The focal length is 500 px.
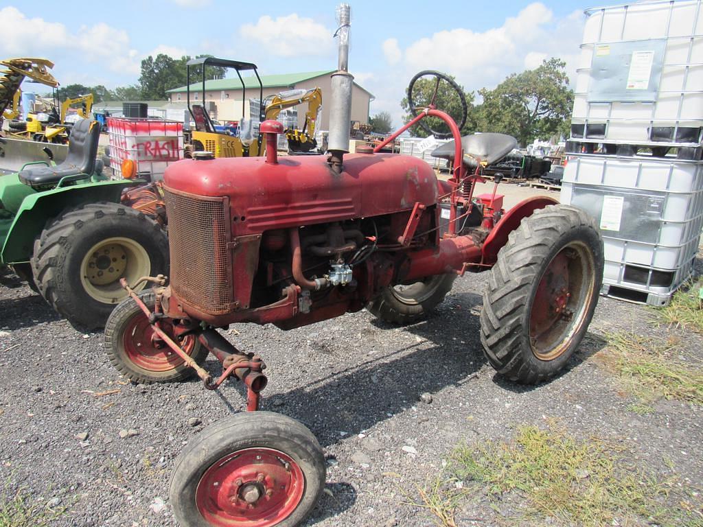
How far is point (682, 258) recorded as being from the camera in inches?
191

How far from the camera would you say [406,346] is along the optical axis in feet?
12.5

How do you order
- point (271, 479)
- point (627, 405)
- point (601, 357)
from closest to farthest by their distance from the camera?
point (271, 479) < point (627, 405) < point (601, 357)

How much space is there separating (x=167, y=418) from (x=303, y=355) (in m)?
1.05

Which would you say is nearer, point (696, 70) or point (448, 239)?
point (448, 239)

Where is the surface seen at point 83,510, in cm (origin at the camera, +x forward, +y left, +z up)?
(212, 114, -105)

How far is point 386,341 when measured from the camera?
3.89 m

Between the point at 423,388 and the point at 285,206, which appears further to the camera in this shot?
the point at 423,388

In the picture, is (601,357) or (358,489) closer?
(358,489)

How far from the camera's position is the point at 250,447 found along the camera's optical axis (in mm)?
1988

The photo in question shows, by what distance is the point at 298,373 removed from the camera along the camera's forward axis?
3.30 meters

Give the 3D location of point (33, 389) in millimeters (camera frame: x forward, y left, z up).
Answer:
(3010, 1904, -755)

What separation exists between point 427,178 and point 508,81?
126 ft

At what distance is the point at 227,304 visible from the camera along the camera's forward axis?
230cm

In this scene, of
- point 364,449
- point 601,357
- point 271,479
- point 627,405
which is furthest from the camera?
point 601,357

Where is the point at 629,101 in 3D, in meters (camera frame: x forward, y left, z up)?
(4.68, -2.59, 1.51)

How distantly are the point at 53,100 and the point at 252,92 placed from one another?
34.3 meters

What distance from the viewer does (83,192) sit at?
4.18 m

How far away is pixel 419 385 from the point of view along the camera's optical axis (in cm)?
324

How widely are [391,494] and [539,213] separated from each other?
1.99m

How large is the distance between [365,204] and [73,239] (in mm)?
2340

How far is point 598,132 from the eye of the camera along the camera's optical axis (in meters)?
4.96

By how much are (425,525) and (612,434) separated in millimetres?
1330
